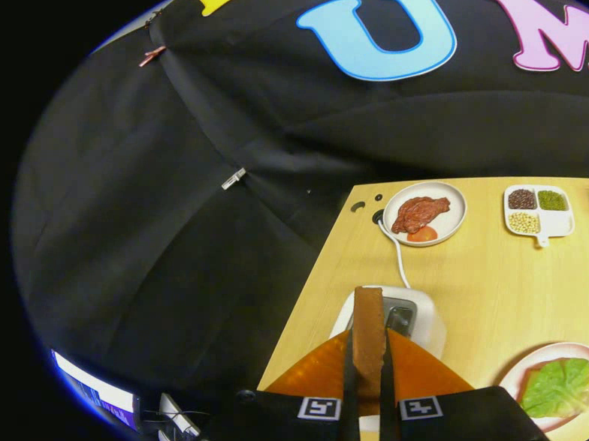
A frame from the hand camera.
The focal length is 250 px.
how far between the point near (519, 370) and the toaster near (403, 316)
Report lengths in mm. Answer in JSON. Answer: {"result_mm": 233}
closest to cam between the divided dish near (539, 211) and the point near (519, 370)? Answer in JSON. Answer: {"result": "point near (519, 370)"}
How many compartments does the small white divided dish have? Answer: The small white divided dish has four compartments.
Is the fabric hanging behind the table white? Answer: No, it is black.
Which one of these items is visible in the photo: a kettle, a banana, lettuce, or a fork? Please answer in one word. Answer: Lettuce
